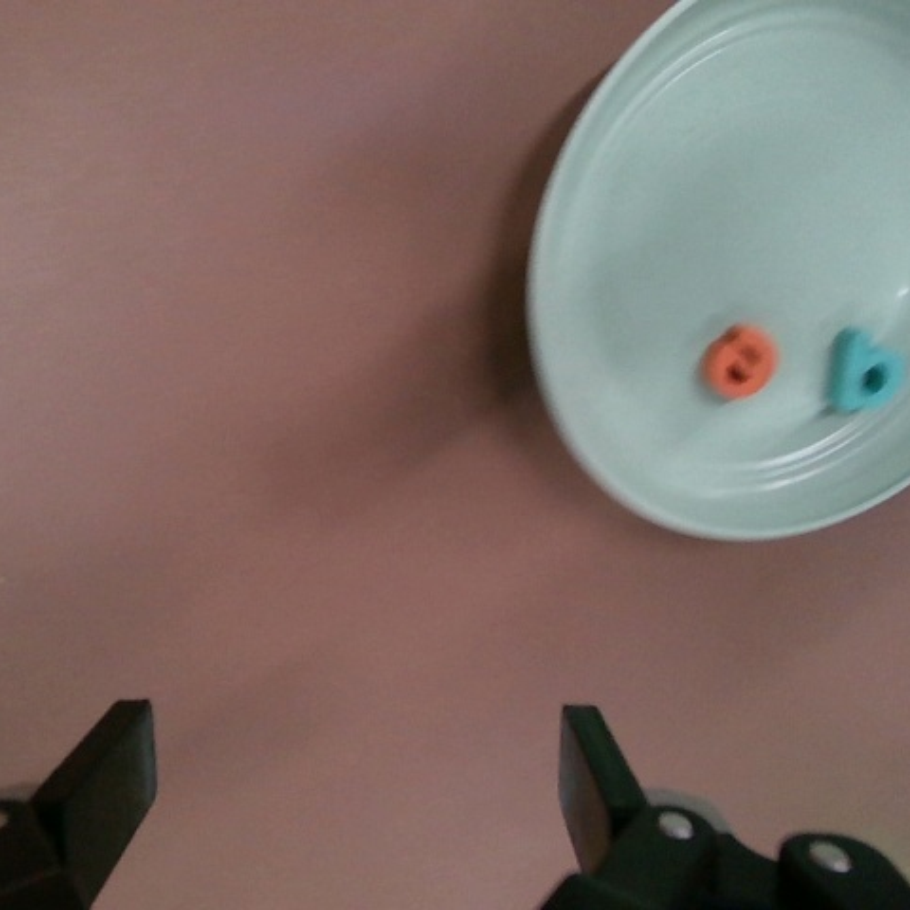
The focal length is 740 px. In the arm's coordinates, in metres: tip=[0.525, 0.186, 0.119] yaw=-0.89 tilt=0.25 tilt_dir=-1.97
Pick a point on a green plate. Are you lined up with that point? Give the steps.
Green plate: pixel (653, 171)
Where the gripper would land: (341, 509)
Gap right in the image: about 0.109 m
Gap up in the image: about 0.119 m
Image right, in the arm's axes = (cos(yaw), sin(yaw)) = (cos(-0.89), sin(-0.89)) = (0.629, -0.777)
Image up, in the arm's axes = (-sin(yaw), cos(yaw)) = (0.777, 0.629)
Move = gap right * image right + gap up * image up = 0.109 * (0.629, -0.777) + 0.119 * (0.777, 0.629) = (0.161, -0.010) m
New position = tip + move = (0.525, 0.186) + (0.161, -0.010) = (0.686, 0.176) m
Length of the move = sqrt(0.161^2 + (-0.010)^2) = 0.161 m
Lined up (within 0.02 m)? 0.161 >= 0.02, so no
